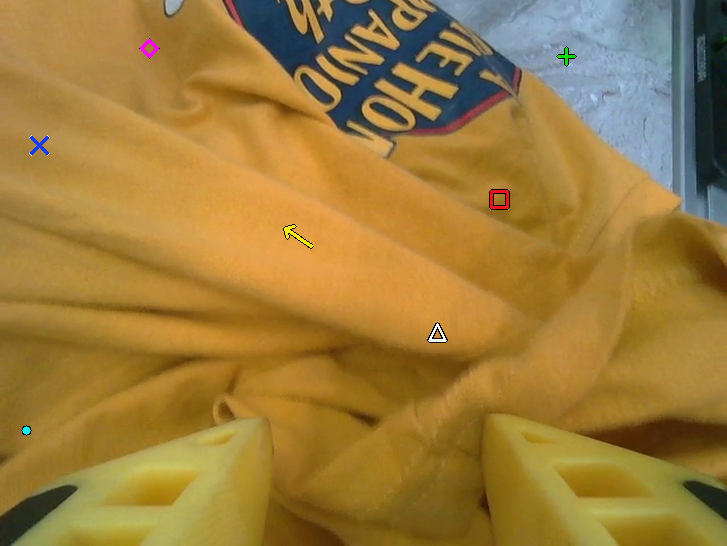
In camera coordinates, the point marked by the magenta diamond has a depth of 7 inches.
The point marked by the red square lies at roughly 7 inches from the camera.
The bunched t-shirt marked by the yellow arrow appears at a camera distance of 4 inches.
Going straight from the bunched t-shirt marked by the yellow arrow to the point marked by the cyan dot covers 3 inches.
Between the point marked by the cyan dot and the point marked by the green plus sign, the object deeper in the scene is the point marked by the green plus sign.
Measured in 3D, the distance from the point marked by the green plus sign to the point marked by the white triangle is 9 inches.
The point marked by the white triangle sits 4 inches from the camera.
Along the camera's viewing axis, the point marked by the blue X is 5 inches out.
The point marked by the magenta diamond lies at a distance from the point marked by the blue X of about 3 inches.
